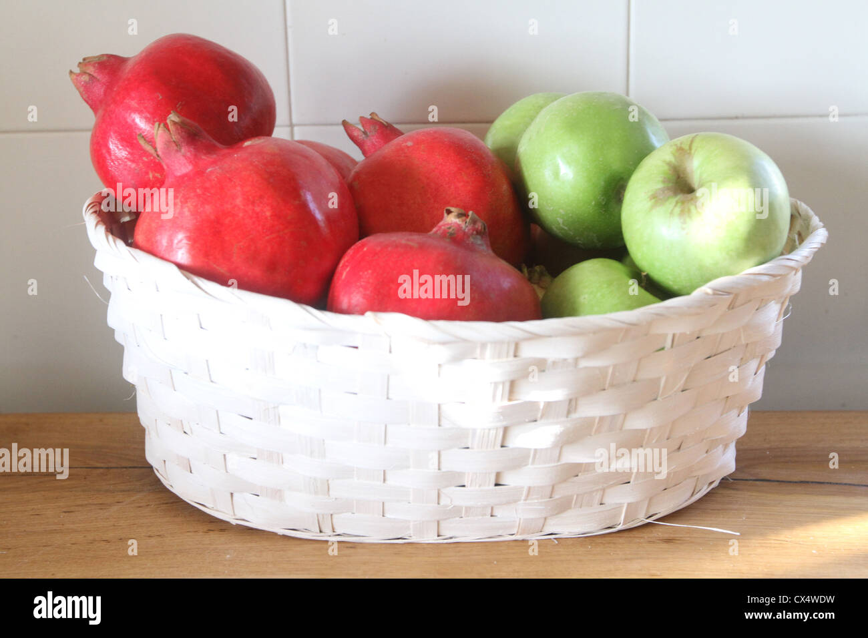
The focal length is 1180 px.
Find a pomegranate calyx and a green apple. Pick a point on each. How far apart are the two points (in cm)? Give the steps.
Pomegranate calyx: at (370, 133), depth ≈ 67.4 cm
Green apple: at (705, 211), depth ≈ 55.1 cm
Gap across the image ≈ 17.2 cm
Depth gap = 67.4 - 55.1 = 12.3 cm
Distance = √(gap across the image² + depth gap²) = √(17.2² + 12.3²) = 21.1 cm
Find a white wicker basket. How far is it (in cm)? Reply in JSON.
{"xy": [439, 404], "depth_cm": 51.4}
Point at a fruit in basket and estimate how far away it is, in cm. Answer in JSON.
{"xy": [250, 212], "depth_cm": 54.0}
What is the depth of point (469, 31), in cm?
73.2
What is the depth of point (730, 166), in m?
0.555
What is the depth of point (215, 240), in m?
0.538
